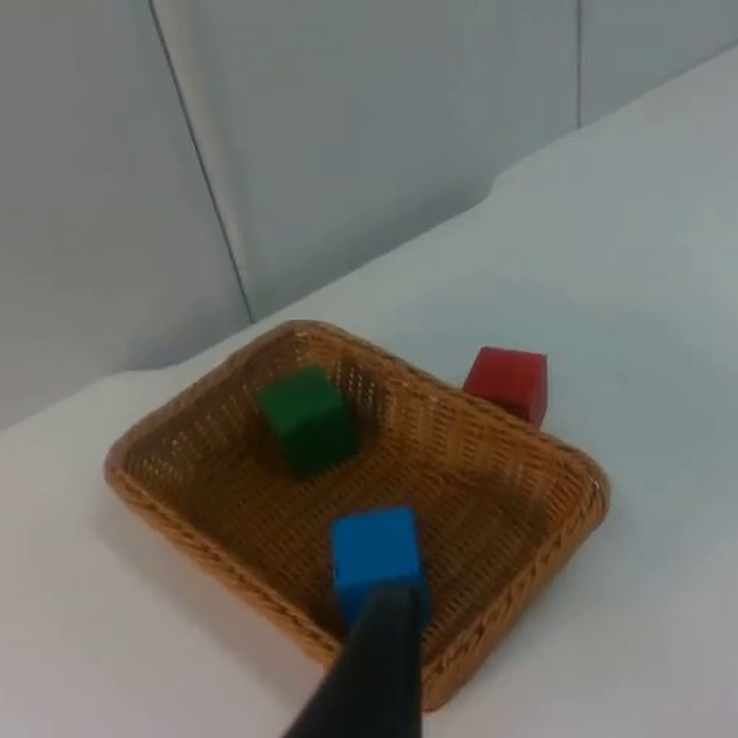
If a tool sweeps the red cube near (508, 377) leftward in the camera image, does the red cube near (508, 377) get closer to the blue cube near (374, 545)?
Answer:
yes
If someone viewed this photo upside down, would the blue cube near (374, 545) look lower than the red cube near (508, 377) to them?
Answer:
no
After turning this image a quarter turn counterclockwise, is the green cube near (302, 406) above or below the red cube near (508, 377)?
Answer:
below
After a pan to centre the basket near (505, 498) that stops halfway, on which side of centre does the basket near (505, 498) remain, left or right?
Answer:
right
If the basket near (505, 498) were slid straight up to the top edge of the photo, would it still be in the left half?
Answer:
no
